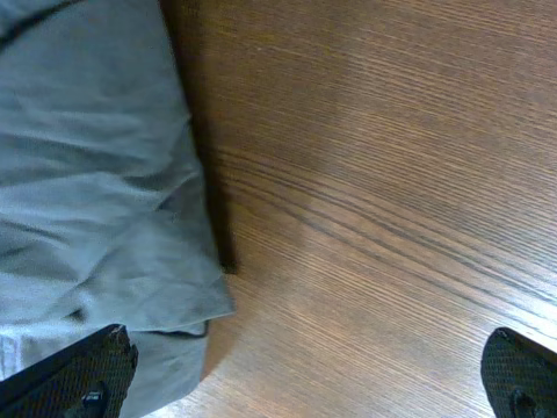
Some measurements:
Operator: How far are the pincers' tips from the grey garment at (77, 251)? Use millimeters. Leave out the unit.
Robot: 184
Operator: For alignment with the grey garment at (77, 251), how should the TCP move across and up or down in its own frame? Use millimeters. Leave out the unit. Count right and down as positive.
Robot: (-136, 43)
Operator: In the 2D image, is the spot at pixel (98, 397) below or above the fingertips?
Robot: below
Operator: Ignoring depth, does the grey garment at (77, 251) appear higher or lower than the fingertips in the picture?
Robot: higher
